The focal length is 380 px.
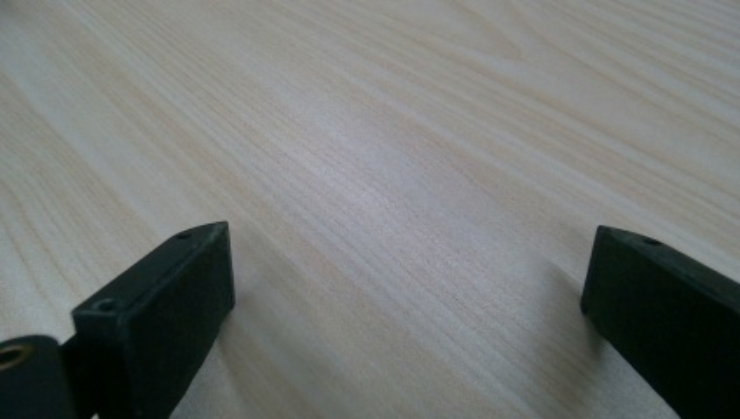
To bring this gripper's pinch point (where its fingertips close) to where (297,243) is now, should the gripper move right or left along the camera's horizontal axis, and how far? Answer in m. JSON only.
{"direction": "left", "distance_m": 0.029}

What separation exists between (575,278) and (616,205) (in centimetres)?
2.9

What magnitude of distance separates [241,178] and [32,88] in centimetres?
9.0

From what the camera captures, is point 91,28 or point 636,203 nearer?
point 636,203

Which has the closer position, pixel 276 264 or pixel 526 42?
pixel 276 264

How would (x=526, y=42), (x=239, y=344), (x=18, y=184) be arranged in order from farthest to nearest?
(x=526, y=42)
(x=18, y=184)
(x=239, y=344)

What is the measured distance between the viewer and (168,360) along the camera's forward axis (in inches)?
2.39

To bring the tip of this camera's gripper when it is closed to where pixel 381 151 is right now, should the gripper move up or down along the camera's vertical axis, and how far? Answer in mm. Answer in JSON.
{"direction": "up", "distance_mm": 25}

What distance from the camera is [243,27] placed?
0.15 m

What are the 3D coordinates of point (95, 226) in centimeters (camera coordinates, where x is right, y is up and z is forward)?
(-7.9, -0.5, 10.9)

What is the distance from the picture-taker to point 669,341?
6.4cm

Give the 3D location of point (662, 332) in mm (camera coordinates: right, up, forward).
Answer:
(51, -21, 65)

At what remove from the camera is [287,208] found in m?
0.11

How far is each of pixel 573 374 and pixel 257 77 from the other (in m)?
0.13

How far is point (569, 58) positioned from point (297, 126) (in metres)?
0.10

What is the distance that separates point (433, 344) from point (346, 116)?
77 mm

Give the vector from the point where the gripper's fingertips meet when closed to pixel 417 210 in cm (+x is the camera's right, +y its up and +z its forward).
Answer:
(0.5, 0.6, -0.1)

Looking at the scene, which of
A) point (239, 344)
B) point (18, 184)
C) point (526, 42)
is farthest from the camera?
point (526, 42)

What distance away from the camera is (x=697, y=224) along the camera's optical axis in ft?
0.36

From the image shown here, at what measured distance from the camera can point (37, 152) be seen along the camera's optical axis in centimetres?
12.1

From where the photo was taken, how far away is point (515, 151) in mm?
122

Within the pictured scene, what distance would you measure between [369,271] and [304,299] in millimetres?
19

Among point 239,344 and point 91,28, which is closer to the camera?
point 239,344

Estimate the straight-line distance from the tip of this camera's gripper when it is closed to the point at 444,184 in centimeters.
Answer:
2.0

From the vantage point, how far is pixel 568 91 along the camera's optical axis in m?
0.13

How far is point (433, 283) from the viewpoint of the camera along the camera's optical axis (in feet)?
0.33

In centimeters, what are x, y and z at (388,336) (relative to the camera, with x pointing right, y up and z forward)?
(0.5, -3.2, 9.5)
